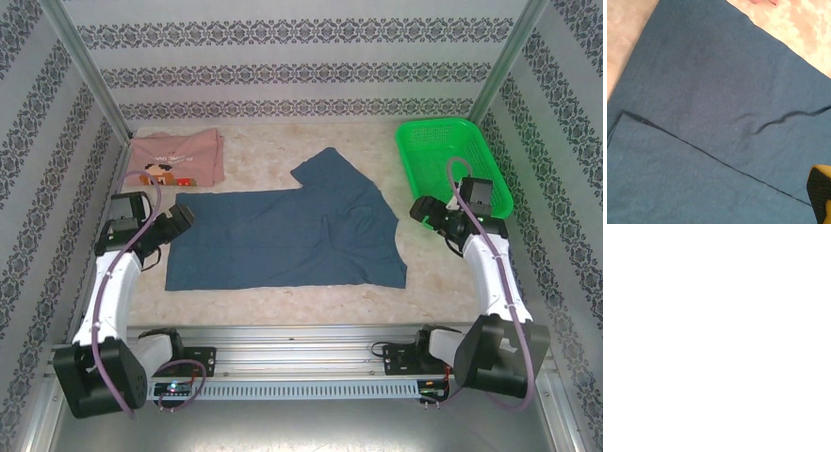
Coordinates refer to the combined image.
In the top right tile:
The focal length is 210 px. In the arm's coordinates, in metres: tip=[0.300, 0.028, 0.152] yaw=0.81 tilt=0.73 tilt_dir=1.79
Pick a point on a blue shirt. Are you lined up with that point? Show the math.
Blue shirt: at (710, 101)
Spot straight below the gripper: (643, 146)
Error right in the image ≈ 0.078 m
Error up in the image ≈ 0.049 m
Image right, in the arm's axes = (cos(yaw), sin(yaw)) = (cos(0.81), sin(0.81)) = (0.689, 0.724)
Image up, in the arm's axes = (-sin(yaw), cos(yaw)) = (-0.724, 0.689)
Move = error right × image right + error up × image up = 0.078 × (0.689, 0.724) + 0.049 × (-0.724, 0.689) = (0.018, 0.090) m
New position = tip + move = (0.300, 0.028) + (0.018, 0.090) = (0.318, 0.118) m
Length of the move = √(0.018² + 0.090²) = 0.092 m
Lined up (within 0.02 m)? 0.092 ≥ 0.02, so no
